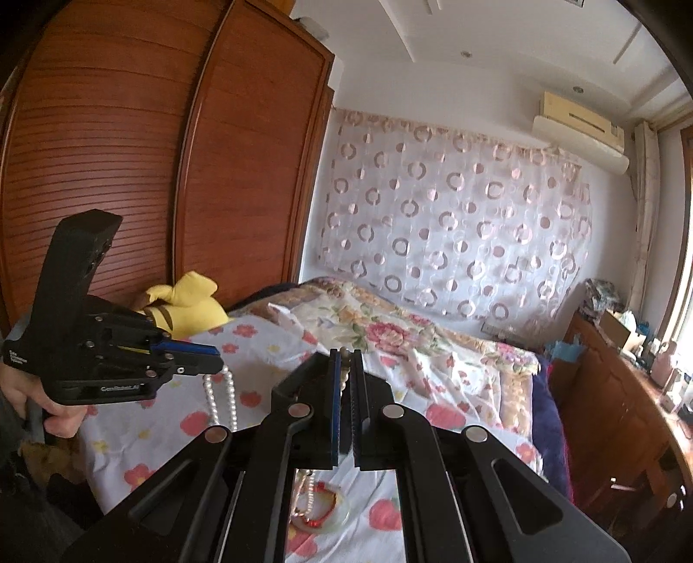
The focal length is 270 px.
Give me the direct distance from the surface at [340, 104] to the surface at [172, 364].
About 2.58 m
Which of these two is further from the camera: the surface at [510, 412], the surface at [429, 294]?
The surface at [429, 294]
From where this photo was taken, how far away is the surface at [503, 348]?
About 1.21 m
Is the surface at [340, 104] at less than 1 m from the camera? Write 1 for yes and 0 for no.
0
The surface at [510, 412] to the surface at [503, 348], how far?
About 0.51 m
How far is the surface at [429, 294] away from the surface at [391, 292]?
About 0.33 m
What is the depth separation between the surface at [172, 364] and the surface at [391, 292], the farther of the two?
About 2.09 m
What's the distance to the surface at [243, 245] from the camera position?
About 1.14 m
